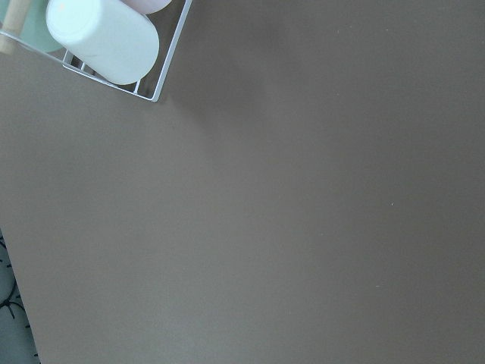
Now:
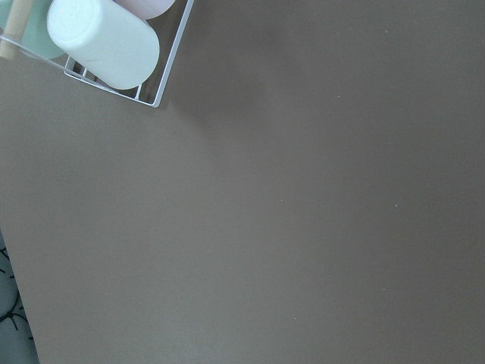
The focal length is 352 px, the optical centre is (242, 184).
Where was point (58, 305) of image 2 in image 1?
[56, 296]
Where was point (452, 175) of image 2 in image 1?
[447, 175]
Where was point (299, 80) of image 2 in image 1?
[299, 77]
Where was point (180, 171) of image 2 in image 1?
[178, 166]
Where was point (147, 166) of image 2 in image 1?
[145, 160]
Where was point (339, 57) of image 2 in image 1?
[339, 55]
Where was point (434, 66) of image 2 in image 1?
[433, 66]
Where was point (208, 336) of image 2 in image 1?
[203, 329]
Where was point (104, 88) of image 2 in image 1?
[103, 81]
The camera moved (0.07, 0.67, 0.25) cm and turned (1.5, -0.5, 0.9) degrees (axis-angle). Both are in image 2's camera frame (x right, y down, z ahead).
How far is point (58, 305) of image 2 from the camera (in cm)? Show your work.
Match in image 1: (56, 296)
Lens distortion: small
Without the rotation = (56, 296) rotated by (-1.5, 0.5, -0.9) degrees = (60, 309)
Shift in y = 309 - 305 = 4 px, too small to triangulate
Depth by eye ≈ 48.2 cm
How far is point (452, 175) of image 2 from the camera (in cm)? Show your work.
Match in image 1: (447, 175)
Lens distortion: small
Without the rotation = (447, 175) rotated by (-1.5, 0.5, -0.9) degrees = (451, 181)
Shift in y = 181 - 175 = 6 px, too small to triangulate
Depth by eye ≈ 40.6 cm
